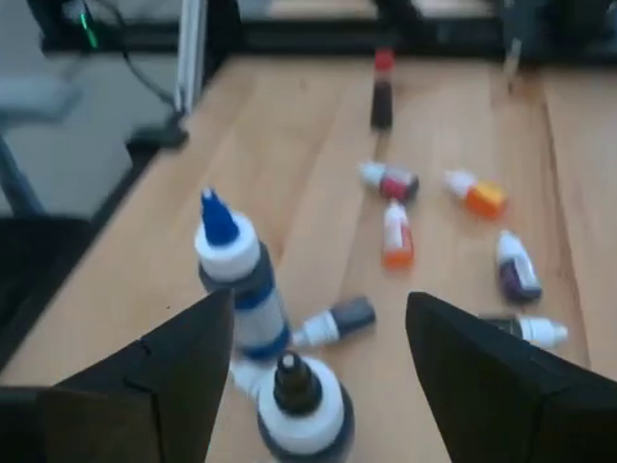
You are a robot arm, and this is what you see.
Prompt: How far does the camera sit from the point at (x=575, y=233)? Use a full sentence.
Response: The point at (x=575, y=233) is at a depth of 0.281 m.

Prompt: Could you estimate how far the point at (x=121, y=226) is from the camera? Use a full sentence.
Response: The point at (x=121, y=226) is at a depth of 0.326 m.

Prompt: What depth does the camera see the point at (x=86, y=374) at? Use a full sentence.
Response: Looking through the camera, the point at (x=86, y=374) is about 0.061 m away.

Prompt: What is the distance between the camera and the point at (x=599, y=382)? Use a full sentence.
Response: Along the camera's viewing axis, the point at (x=599, y=382) is 0.063 m out.

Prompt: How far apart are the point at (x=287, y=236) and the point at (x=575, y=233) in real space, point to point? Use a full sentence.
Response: Taking depth into account, the point at (x=287, y=236) and the point at (x=575, y=233) are 0.192 m apart.

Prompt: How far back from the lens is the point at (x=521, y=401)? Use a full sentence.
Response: Seen from the camera, the point at (x=521, y=401) lies at a depth of 0.063 m.

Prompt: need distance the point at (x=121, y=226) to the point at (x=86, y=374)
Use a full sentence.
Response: The direct distance between the point at (x=121, y=226) and the point at (x=86, y=374) works out to 0.291 m.

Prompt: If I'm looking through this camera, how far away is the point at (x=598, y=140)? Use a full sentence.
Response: Along the camera's viewing axis, the point at (x=598, y=140) is 0.338 m out.

